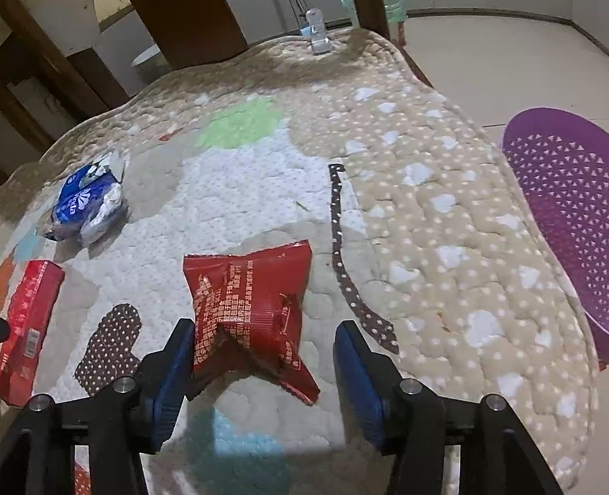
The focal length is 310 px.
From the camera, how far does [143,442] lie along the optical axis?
5.7 centimetres

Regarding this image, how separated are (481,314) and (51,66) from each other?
46.1cm

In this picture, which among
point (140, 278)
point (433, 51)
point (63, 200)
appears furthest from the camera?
point (433, 51)

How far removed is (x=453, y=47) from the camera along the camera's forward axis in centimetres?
96.5

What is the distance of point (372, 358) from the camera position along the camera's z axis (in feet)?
0.308

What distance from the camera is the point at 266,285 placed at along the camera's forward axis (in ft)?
0.426

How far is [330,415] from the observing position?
11.6 cm

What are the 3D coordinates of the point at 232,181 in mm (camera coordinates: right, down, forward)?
(-51, -47, 208)

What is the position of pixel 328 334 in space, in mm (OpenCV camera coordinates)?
(12, 40, 137)

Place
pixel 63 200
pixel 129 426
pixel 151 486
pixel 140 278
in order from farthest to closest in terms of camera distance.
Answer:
pixel 63 200 → pixel 140 278 → pixel 151 486 → pixel 129 426

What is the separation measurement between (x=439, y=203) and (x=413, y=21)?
1.545m

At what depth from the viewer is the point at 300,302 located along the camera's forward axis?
0.466 ft

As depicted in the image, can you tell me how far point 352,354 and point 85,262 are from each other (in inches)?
9.13

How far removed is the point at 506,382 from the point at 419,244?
7.9 centimetres

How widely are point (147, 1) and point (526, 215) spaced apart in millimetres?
368

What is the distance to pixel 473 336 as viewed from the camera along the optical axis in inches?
4.46

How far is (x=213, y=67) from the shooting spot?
0.926 ft

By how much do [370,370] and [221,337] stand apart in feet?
0.201

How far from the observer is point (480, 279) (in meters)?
0.123

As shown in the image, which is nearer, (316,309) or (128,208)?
(316,309)

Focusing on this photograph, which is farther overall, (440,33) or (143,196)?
(440,33)

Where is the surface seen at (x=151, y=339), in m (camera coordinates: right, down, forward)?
(-0.088, 0.055, 0.157)

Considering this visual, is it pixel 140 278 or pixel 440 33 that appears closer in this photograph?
pixel 140 278
